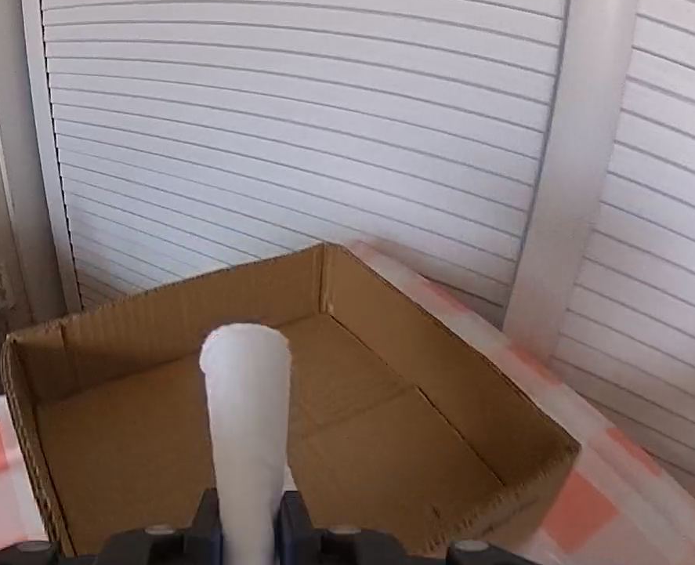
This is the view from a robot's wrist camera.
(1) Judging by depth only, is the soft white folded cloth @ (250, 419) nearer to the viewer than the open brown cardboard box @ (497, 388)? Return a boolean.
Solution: True
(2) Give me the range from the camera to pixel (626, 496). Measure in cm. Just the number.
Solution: 35.0
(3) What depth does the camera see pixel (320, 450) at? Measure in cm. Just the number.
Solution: 34.6
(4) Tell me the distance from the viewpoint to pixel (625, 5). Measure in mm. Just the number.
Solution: 353
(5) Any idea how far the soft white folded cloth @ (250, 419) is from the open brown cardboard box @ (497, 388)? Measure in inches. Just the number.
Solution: 8.7
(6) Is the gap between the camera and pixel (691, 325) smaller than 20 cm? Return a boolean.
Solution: False
